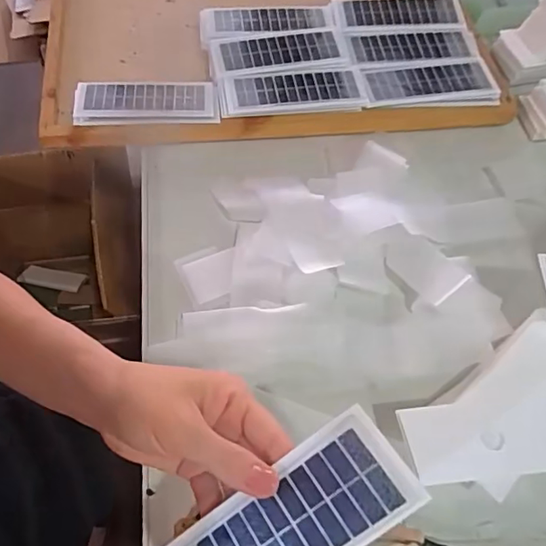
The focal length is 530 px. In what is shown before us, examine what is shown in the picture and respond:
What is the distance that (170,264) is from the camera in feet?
1.590

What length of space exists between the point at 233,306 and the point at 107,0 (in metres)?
0.452

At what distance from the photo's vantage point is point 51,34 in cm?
57.9

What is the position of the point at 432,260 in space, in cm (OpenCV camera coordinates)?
(13.4, -1.2, 49.6)

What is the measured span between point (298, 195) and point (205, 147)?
0.117 metres

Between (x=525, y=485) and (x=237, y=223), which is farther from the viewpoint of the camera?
(x=237, y=223)

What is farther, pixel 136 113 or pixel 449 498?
pixel 136 113

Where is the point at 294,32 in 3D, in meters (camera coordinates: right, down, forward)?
(0.019, -0.267, 0.590)

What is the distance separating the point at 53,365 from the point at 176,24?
0.491 metres

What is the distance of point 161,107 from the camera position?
53.4 cm

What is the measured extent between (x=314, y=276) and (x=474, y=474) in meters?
0.186

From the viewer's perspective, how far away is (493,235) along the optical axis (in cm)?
54.1

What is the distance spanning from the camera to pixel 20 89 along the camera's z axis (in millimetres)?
1585

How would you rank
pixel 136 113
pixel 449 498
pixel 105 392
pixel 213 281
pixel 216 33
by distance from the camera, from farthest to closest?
1. pixel 216 33
2. pixel 136 113
3. pixel 213 281
4. pixel 449 498
5. pixel 105 392

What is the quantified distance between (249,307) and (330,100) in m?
0.242

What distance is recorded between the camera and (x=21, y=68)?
156.5 centimetres

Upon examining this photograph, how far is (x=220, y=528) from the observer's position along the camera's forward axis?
0.914ft

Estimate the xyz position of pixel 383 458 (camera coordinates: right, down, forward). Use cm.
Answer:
(4.9, 8.7, 26.4)

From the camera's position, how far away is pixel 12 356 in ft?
1.130

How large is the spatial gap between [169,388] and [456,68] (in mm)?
504

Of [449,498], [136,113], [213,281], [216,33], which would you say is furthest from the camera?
[216,33]

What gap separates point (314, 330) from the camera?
458 millimetres

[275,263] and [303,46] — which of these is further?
[303,46]
